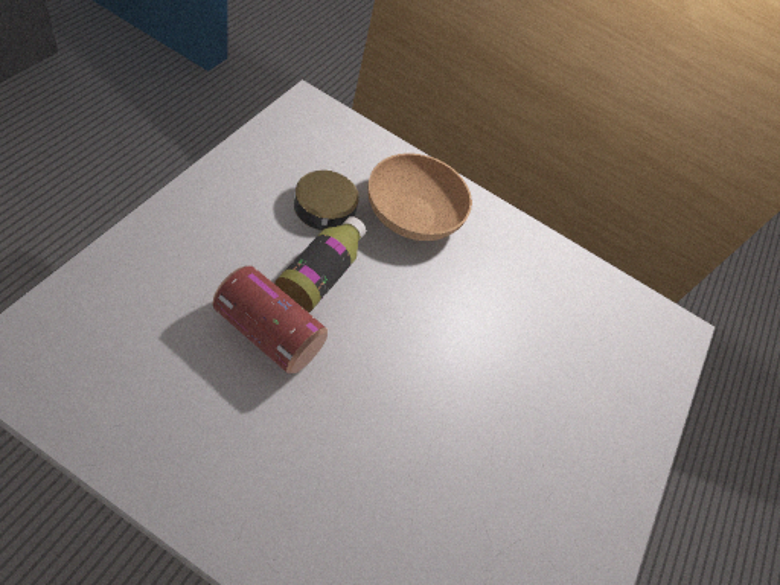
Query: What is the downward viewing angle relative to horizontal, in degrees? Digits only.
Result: 54
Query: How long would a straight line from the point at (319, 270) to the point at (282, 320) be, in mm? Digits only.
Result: 89
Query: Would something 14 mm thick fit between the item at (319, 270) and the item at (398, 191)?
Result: yes
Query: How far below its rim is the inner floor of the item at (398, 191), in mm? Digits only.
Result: 45
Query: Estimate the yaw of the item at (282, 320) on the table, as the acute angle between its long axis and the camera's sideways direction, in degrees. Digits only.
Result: 39
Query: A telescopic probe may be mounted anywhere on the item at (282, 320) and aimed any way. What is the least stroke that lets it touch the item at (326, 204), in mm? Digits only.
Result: 120
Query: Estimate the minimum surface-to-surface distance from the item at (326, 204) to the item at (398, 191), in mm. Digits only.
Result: 13
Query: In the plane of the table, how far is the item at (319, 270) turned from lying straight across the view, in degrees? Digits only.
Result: 59
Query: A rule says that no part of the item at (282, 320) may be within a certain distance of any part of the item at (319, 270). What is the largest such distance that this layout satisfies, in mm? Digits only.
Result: 8
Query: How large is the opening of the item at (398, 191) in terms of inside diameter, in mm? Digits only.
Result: 139
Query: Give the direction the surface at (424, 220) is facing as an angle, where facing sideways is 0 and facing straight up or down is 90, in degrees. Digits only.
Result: 89
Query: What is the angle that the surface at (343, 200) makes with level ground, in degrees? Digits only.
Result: 1
